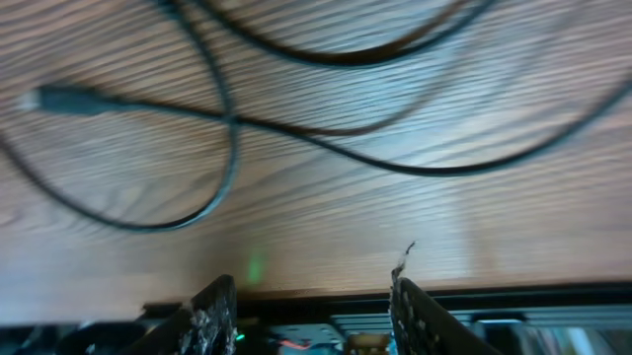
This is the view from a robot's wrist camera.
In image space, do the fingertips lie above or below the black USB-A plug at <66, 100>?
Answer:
below
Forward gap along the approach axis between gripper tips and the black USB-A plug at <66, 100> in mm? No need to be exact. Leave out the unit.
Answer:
84
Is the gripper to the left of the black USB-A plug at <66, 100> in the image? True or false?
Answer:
false
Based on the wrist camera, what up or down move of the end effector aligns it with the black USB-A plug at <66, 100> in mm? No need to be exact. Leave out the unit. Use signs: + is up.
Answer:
+38
